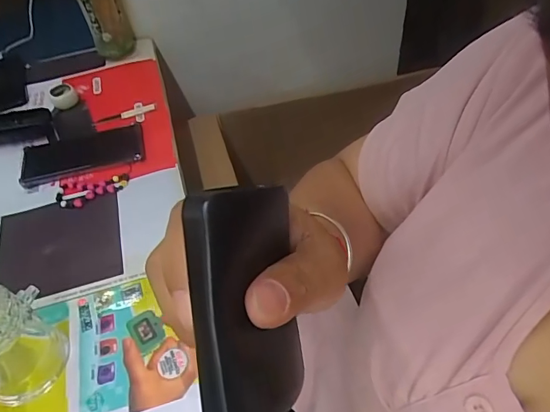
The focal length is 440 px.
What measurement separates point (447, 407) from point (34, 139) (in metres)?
0.634

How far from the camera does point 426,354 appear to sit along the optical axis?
265 millimetres

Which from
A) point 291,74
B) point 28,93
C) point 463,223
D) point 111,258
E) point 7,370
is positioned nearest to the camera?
point 463,223

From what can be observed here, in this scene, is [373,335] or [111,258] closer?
[373,335]

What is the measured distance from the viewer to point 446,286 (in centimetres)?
26.3

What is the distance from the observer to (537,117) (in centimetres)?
24.0

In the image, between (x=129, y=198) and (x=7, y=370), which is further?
(x=129, y=198)

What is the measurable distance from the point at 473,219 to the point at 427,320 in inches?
2.61

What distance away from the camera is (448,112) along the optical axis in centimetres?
29.4

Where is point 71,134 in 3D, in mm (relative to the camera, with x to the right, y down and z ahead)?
(-299, -106, 651)

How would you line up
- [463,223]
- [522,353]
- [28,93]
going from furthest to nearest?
1. [28,93]
2. [463,223]
3. [522,353]

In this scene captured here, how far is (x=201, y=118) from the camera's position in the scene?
82.5 centimetres

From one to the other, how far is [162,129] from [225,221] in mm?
539

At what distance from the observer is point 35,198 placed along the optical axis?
583 mm

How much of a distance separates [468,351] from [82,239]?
46.7 cm

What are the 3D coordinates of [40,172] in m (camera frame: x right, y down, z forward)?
(-0.317, -0.046, 0.600)

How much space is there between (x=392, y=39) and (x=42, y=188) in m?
0.866

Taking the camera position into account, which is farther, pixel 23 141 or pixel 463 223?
pixel 23 141

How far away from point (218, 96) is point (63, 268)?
0.596 metres

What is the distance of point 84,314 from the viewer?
0.472 m

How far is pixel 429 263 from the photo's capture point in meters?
0.281

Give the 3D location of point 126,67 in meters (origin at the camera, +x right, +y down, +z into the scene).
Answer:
(-0.256, -0.239, 0.764)

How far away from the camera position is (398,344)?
28.6cm
